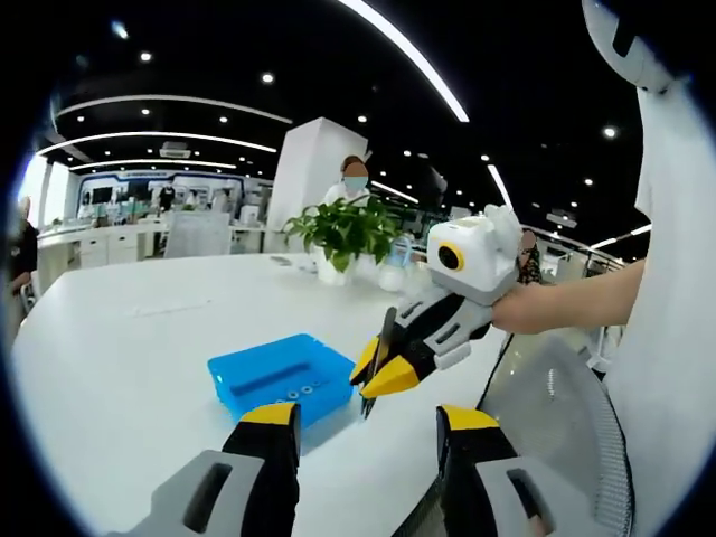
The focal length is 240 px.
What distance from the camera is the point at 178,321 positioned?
14.52 inches

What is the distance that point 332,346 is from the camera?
1.444 ft

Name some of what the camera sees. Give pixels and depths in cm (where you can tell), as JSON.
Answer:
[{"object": "container", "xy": [279, 374], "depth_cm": 31.7}, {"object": "mesh chair", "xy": [559, 414]}]

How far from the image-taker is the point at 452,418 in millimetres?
89

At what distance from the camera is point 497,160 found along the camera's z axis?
302.8cm

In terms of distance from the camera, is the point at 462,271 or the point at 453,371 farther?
the point at 453,371

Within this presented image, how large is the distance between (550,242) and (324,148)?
4579 mm

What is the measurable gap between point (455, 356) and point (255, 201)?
16.886 feet

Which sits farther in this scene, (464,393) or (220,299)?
(220,299)

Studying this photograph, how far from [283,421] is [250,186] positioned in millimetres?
5209

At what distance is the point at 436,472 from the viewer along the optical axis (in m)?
0.200

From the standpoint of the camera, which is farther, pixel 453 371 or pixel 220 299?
pixel 220 299

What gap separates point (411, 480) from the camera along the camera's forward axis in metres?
0.189

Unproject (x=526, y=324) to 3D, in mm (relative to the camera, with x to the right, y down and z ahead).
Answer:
(159, 36, 204)

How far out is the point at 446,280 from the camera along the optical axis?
8.37 inches

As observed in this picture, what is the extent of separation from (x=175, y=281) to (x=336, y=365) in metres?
0.621

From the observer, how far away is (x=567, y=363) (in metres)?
0.210

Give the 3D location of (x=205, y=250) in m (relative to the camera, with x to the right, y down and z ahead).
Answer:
(-1.164, -0.282, 1.340)
